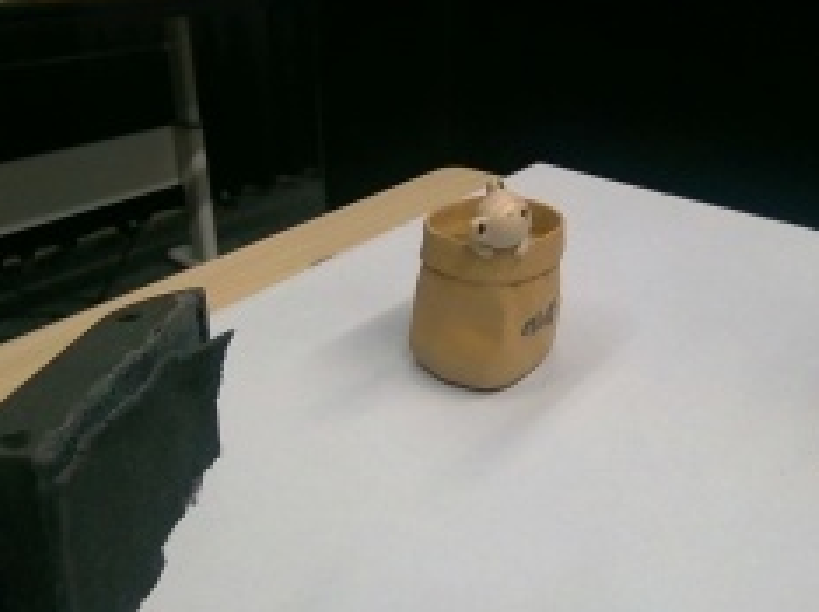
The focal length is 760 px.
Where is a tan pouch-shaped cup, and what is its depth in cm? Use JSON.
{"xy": [488, 309], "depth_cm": 36.7}
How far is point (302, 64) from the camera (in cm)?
225.3
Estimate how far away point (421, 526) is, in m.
0.30
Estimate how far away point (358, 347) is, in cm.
42.0
